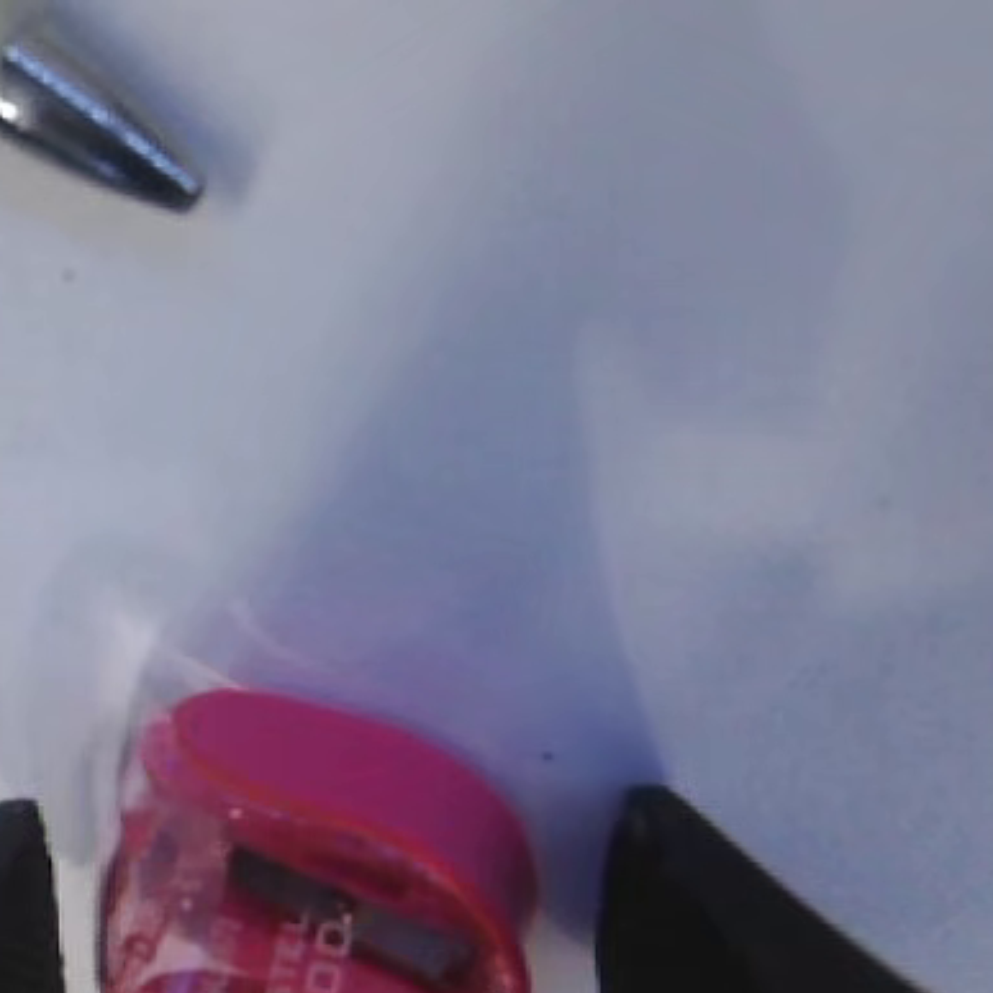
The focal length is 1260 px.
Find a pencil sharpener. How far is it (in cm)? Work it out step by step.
Location: (322, 883)
Opposite edges: (106, 875), (521, 954)
Size in the image = √((521 − 106)² + (954 − 875)²) = 422 px
True size ≈ 4.0 cm
Depth = focal length × true size / size in the image = 1260 × 4.0 / 422 = 11.9 cm
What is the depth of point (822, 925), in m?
0.09
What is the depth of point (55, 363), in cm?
11.2
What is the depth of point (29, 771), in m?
0.13
